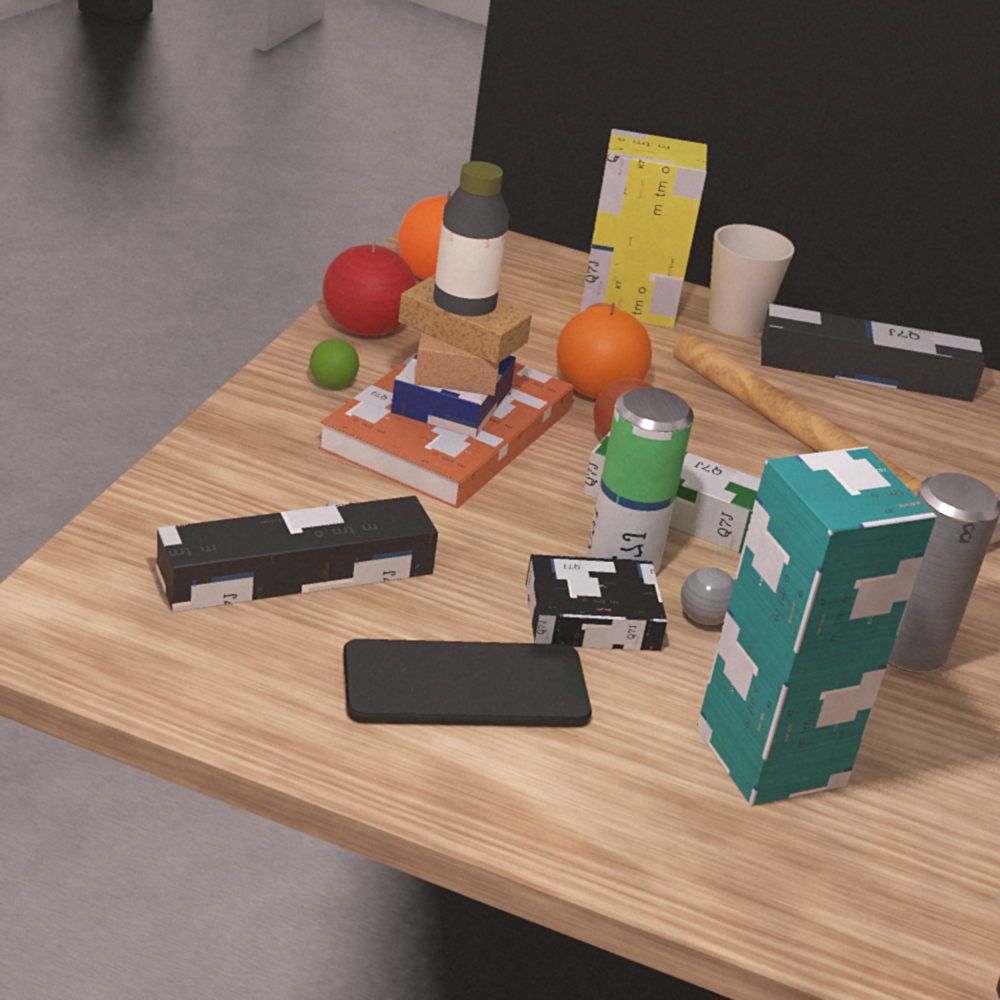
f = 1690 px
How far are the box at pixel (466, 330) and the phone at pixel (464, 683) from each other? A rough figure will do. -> 30 cm
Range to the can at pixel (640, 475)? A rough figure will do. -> 113 cm
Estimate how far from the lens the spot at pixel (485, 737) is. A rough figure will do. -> 104 cm
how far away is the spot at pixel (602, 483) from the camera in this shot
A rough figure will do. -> 116 cm
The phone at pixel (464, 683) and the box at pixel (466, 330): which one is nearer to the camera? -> the phone
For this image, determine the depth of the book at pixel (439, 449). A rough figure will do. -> 126 cm
